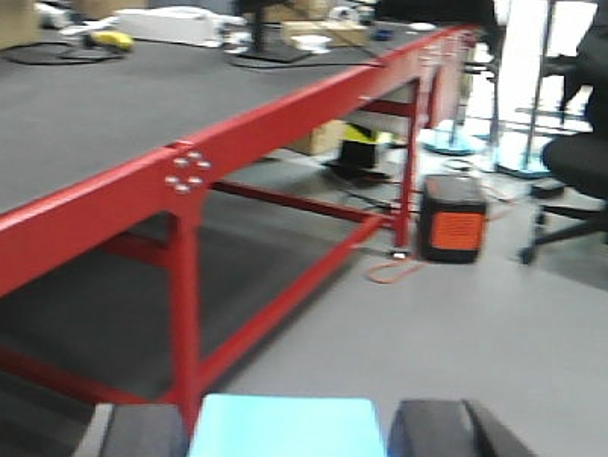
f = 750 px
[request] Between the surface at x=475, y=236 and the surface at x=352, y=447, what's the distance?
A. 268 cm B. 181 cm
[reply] A
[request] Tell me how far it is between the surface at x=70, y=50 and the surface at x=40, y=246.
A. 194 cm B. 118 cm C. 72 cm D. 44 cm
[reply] B
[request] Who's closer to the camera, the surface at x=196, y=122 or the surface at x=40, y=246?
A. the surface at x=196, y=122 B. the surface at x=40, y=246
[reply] B
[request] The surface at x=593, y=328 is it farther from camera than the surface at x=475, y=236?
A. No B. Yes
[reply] A
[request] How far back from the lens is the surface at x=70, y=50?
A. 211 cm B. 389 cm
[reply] A
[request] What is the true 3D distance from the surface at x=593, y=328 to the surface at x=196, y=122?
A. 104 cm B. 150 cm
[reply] B
